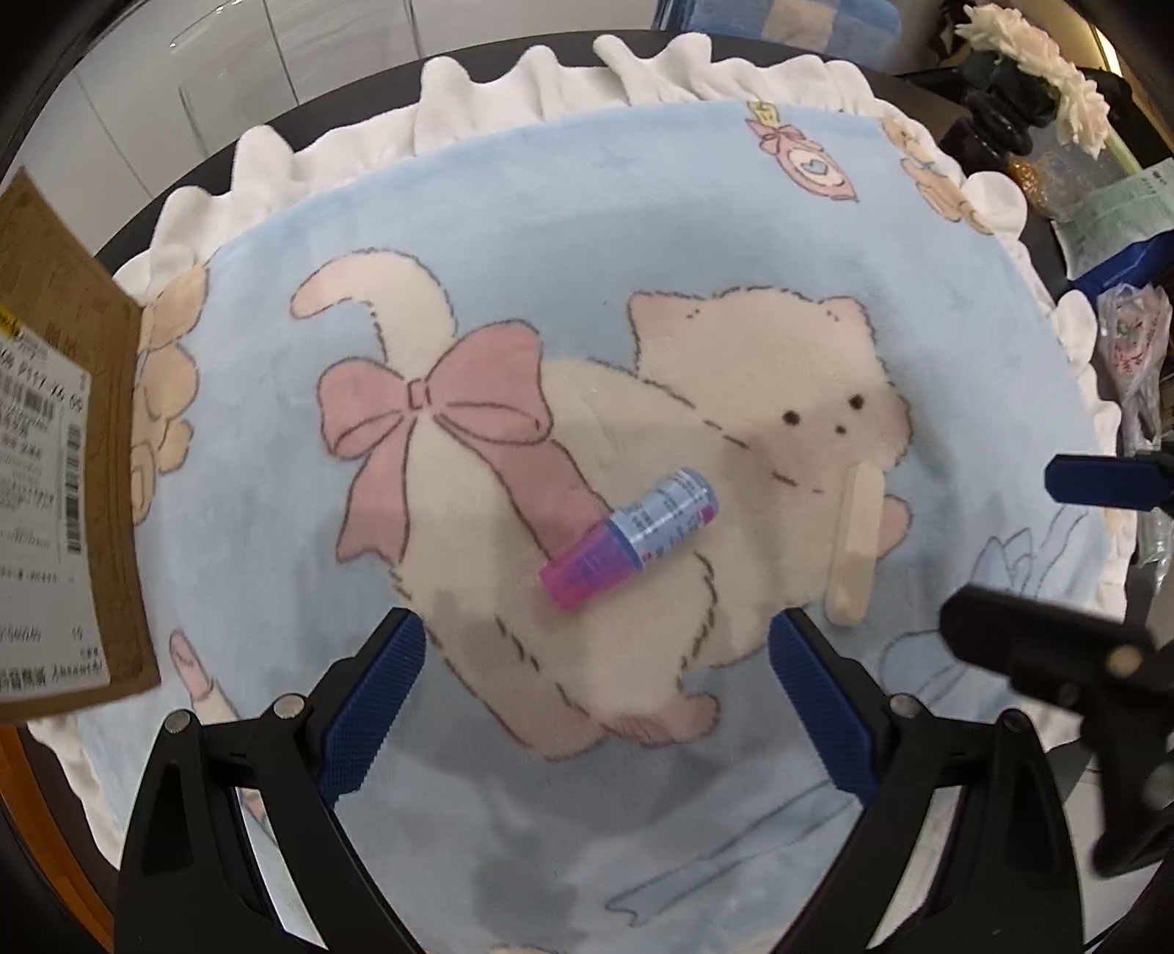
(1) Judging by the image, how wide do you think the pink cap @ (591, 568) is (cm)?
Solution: 1.5 cm
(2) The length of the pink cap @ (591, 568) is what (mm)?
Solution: 27 mm
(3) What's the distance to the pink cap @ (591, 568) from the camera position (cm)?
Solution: 12.6 cm
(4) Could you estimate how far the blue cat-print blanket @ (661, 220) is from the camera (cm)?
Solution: 17.3 cm
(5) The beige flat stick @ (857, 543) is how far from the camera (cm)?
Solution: 14.2 cm
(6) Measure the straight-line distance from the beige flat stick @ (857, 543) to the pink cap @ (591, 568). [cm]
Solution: 9.6 cm
